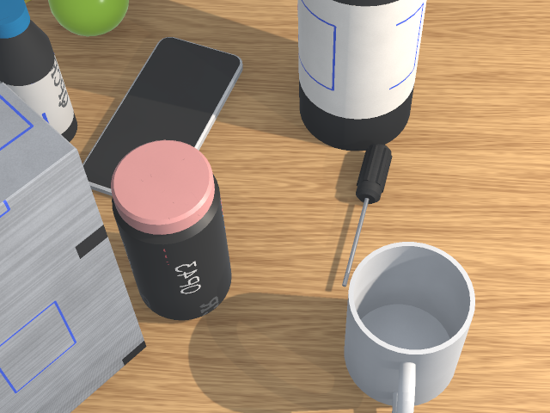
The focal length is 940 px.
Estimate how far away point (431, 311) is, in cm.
63.9
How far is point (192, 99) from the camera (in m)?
0.75
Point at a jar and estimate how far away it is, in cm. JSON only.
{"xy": [173, 228], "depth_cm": 55.0}
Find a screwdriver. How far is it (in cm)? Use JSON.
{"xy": [369, 187], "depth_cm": 68.4}
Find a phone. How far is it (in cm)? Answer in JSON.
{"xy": [165, 104], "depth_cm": 74.5}
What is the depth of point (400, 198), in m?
0.70
